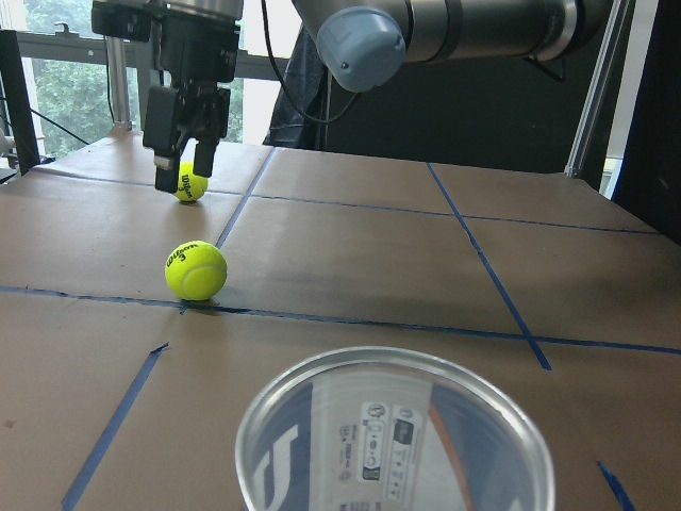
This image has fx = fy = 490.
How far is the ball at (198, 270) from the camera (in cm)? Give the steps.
True size ≈ 6.5 cm
Endpoints: (165, 270), (226, 270)
Apparent size = 226 - 165 = 61 px
Distance = focal length × true size / apparent size = 490 × 6.5 / 61 = 52.2 cm
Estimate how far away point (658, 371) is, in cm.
53.8
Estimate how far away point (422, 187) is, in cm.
108.6
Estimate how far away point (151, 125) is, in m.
0.457
